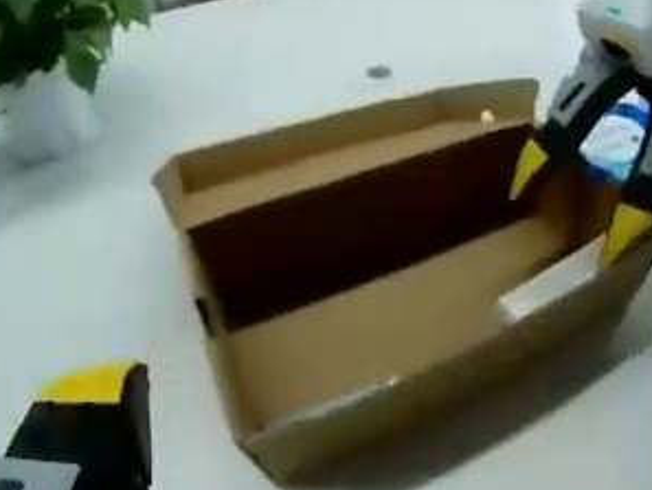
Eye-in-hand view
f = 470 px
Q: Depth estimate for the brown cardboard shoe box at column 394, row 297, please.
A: approx. 0.350 metres
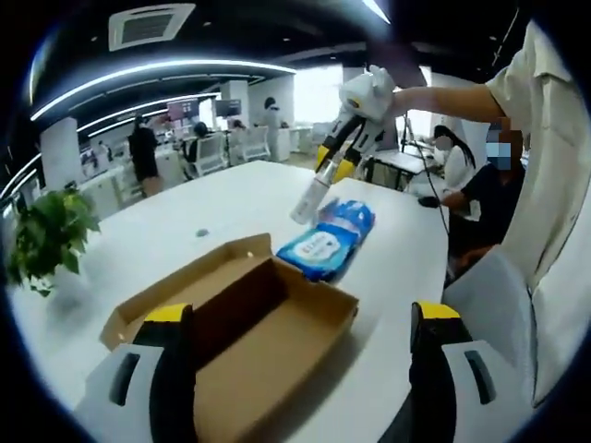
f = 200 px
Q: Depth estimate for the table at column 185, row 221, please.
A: approx. 0.564 metres
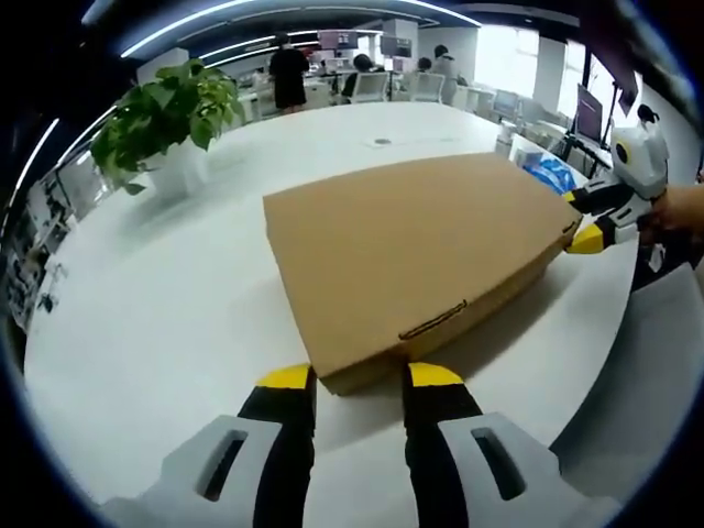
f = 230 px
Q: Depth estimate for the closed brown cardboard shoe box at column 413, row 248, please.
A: approx. 0.134 metres
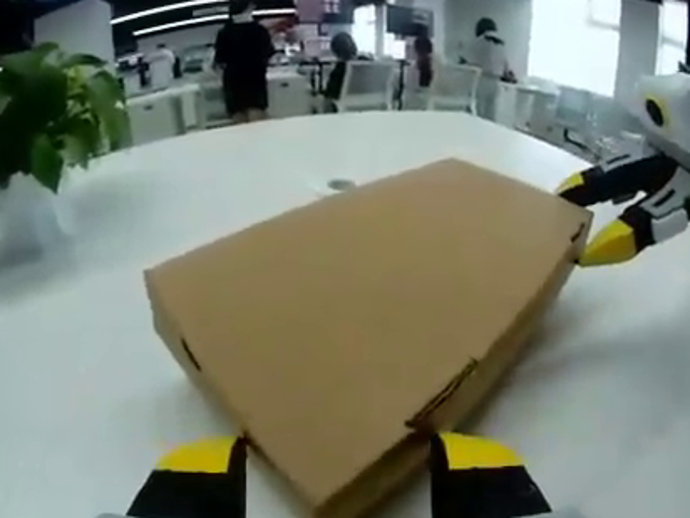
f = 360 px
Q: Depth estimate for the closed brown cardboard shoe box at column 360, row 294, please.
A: approx. 0.151 metres
